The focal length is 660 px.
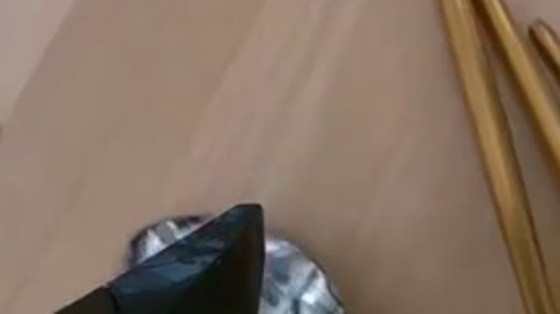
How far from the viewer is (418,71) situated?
14.8cm

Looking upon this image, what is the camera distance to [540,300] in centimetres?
13.1

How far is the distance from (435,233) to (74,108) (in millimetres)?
94

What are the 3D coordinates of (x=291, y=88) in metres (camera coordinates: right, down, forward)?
(0.003, -0.016, 0.155)

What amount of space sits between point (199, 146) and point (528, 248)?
3.08 inches

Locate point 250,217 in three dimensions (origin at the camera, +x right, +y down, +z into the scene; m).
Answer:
(-0.004, 0.009, 0.102)

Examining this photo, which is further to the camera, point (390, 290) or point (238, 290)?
point (390, 290)

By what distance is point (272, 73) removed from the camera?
0.515ft

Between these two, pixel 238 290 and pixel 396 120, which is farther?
pixel 396 120

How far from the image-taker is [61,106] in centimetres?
17.1

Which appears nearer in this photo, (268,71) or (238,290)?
(238,290)

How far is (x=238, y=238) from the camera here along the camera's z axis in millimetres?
92

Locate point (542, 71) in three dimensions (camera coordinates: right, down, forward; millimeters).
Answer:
(58, -19, 139)

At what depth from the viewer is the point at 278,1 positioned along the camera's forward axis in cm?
15.9

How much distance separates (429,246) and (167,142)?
67 millimetres

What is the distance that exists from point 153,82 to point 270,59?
0.03m

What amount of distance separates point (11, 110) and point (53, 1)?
0.03 m

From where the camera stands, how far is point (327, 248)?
149 millimetres

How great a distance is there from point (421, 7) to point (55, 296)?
0.362 ft

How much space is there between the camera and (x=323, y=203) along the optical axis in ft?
0.49

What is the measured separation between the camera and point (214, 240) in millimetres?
92
